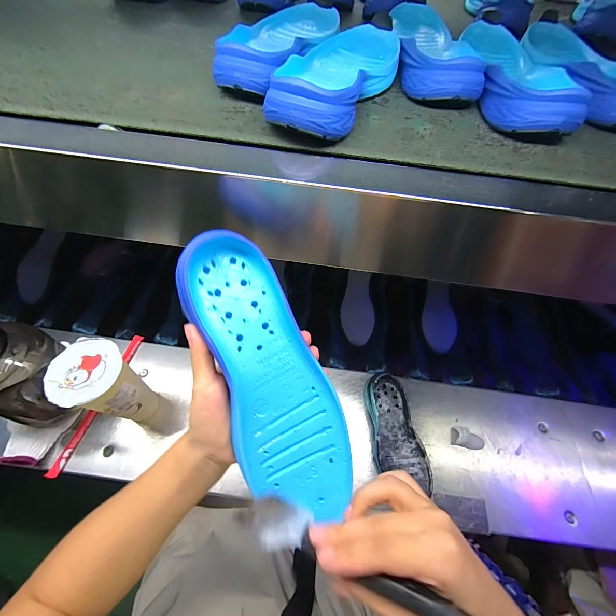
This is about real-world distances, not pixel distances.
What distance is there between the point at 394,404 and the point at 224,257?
16.72 inches

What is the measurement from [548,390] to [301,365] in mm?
691

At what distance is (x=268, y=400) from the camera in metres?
0.248

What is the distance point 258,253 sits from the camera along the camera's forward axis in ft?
0.798

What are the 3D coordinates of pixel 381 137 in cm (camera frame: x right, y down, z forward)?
(7.3, -16.9, 28.6)

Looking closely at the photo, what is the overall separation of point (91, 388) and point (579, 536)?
0.778m

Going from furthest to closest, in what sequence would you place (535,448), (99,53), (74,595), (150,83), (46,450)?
(535,448), (46,450), (99,53), (150,83), (74,595)

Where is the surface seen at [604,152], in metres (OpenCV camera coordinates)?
(0.306, -0.161, 0.300)

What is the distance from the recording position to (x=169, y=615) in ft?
1.058

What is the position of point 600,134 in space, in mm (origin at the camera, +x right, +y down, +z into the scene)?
(323, -192, 320)

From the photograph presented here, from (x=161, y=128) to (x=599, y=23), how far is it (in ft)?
2.323

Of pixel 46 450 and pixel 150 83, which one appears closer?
pixel 150 83

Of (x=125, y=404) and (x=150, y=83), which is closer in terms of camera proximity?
(x=150, y=83)

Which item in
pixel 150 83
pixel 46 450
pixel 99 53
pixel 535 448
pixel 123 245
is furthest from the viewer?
pixel 123 245

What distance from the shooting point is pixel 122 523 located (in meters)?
0.238

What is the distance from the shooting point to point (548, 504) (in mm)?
496

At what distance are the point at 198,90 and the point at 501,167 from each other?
0.322 metres

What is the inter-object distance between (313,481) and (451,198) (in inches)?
10.21

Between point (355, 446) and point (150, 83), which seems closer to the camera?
point (150, 83)

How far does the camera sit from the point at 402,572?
0.166m

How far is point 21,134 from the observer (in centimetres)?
24.4

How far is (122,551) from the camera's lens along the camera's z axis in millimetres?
235

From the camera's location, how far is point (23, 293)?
636 millimetres
